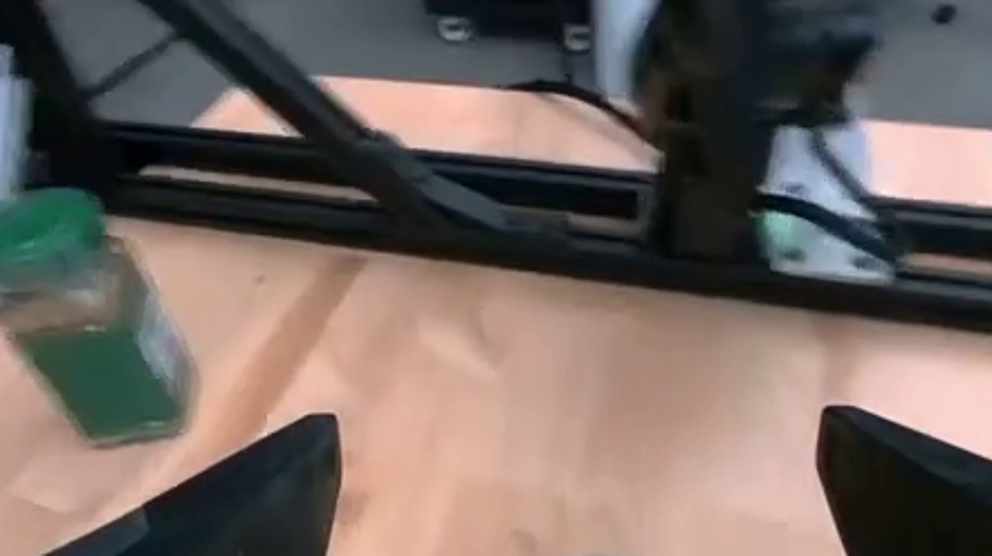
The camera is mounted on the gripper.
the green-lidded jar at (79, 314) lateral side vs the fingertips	left
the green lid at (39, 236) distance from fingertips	22.6 cm
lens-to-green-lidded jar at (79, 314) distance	26.4 cm
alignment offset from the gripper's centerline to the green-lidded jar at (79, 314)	left by 16.6 cm / down by 3.7 cm
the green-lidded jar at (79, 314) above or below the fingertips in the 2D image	above
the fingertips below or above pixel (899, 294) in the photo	below
